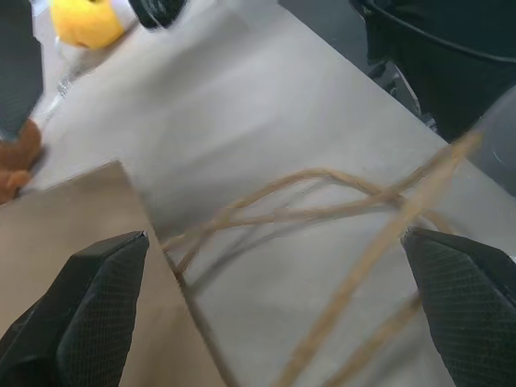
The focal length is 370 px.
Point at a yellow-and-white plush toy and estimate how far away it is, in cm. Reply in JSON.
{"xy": [88, 23], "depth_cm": 32.4}
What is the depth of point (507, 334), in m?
0.06
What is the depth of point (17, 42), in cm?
13.0
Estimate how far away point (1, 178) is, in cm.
26.1
